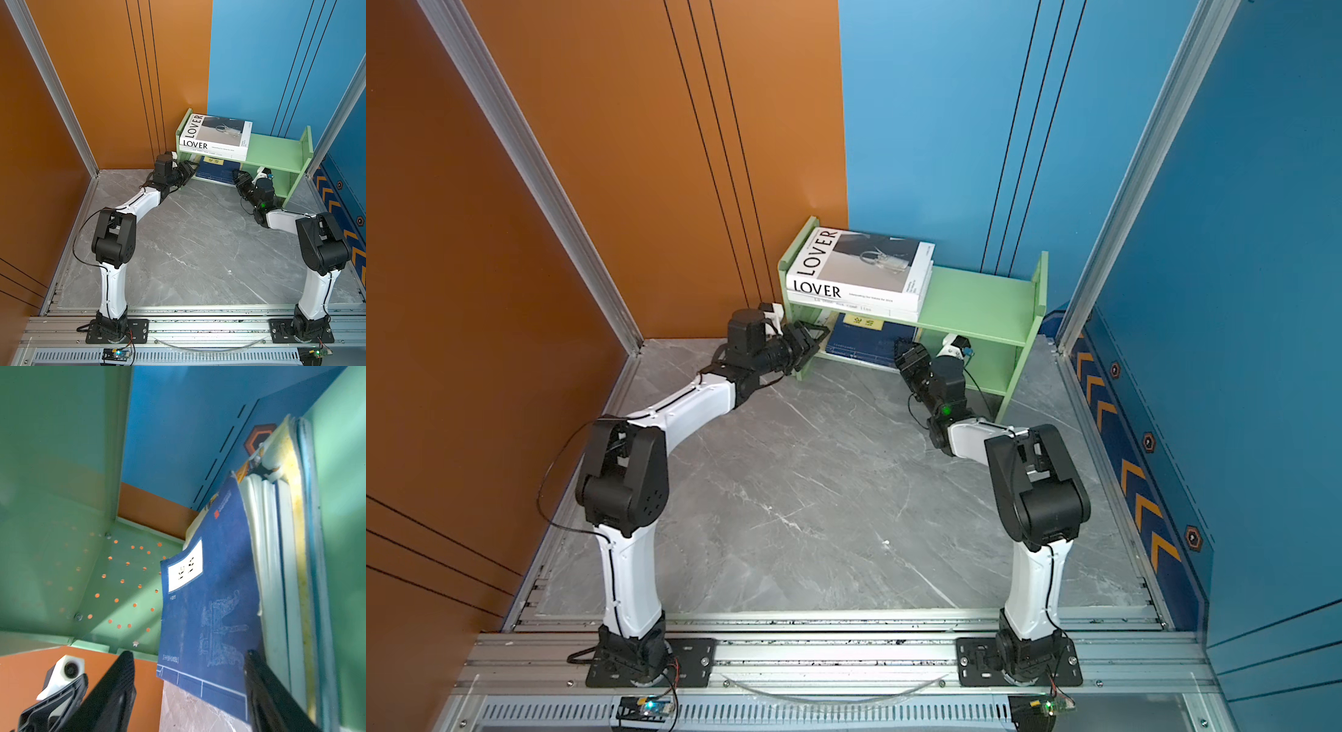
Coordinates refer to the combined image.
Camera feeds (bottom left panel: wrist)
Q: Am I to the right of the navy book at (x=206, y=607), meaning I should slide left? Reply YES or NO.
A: NO
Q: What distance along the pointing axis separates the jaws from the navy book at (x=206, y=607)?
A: roughly 2.4 inches
